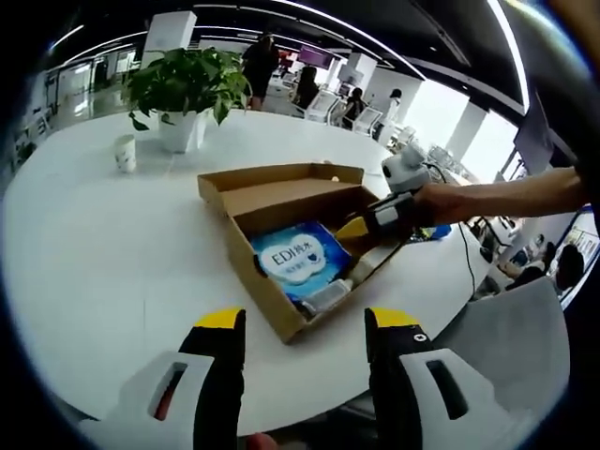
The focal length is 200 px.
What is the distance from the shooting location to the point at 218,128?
63.4 cm

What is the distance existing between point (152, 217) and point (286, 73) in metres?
5.028

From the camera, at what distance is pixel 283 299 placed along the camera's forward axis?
186 millimetres

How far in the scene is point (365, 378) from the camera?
0.206 m

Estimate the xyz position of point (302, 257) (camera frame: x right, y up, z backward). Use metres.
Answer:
(-0.008, -0.052, -0.300)

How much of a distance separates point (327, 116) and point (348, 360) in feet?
9.955

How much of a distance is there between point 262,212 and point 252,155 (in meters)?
0.351

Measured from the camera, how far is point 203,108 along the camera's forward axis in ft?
1.260

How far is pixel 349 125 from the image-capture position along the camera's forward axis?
2.943 metres

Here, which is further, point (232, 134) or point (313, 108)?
point (313, 108)

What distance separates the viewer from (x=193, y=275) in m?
0.243

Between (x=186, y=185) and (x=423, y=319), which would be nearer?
(x=423, y=319)

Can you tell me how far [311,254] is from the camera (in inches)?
12.25

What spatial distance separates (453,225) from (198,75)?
1030mm

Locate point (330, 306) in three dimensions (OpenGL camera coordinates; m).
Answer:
(0.028, -0.102, -0.228)

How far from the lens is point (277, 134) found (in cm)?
74.0

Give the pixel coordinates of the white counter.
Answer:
[104, 253]

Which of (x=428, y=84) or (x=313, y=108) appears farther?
(x=428, y=84)
